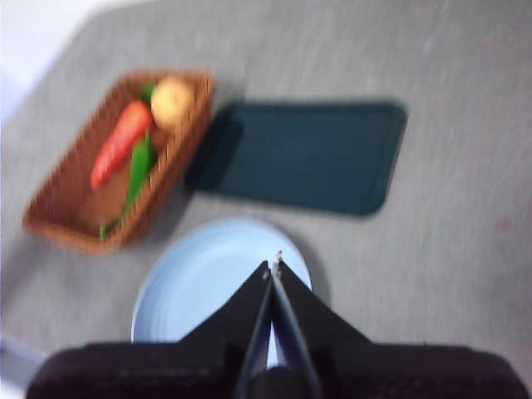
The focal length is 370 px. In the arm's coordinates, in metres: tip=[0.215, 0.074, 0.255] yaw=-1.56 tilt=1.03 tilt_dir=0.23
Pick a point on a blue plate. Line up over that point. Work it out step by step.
Blue plate: at (202, 270)
Spot straight below the gripper: (366, 397)
Gap right in the image ~ -0.171 m
Gap up in the image ~ 0.137 m
Image right, in the arm's axes = (cos(yaw), sin(yaw)) = (cos(-1.56), sin(-1.56)) = (0.011, -1.000)
Image up, in the arm's axes = (-sin(yaw), cos(yaw)) = (1.000, 0.011)
Move = gap right * image right + gap up * image up = -0.171 * (0.011, -1.000) + 0.137 * (1.000, 0.011) = (0.135, 0.173) m
Goal = tip + move = (0.215, 0.074) + (0.135, 0.173) = (0.350, 0.247) m
Length of the move = sqrt(0.135**2 + 0.173**2) = 0.219 m
Lined up before moving (within 0.02 m)? 0.219 >= 0.02, so no
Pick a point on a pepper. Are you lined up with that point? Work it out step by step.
Pepper: at (143, 157)
Spot straight below the gripper: (366, 397)
Gap right in the image ~ -0.256 m
Gap up in the image ~ 0.295 m
Image right, in the arm's axes = (cos(yaw), sin(yaw)) = (cos(-1.56), sin(-1.56)) = (0.011, -1.000)
Image up, in the arm's axes = (-sin(yaw), cos(yaw)) = (1.000, 0.011)
Move = gap right * image right + gap up * image up = -0.256 * (0.011, -1.000) + 0.295 * (1.000, 0.011) = (0.292, 0.259) m
Goal = tip + move = (0.215, 0.074) + (0.292, 0.259) = (0.507, 0.333) m
Length of the move = sqrt(0.292**2 + 0.259**2) = 0.390 m
Lined up (within 0.02 m)? 0.390 >= 0.02, so no
